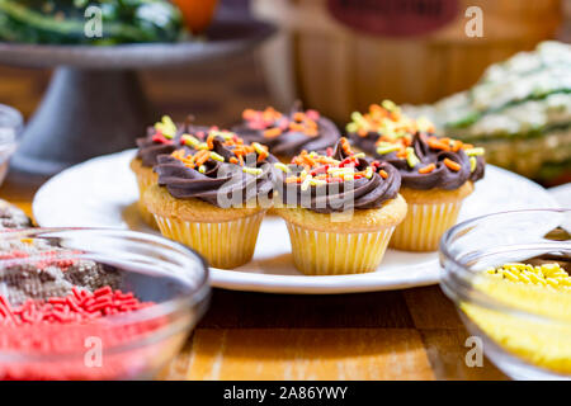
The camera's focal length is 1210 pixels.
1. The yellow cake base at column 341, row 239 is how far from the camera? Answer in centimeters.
Roughly 46 centimetres.
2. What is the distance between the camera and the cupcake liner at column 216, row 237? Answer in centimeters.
Close to 47 centimetres.
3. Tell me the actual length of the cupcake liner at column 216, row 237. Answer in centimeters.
Approximately 4 centimetres.
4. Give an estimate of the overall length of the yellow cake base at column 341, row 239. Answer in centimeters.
4 centimetres or so.
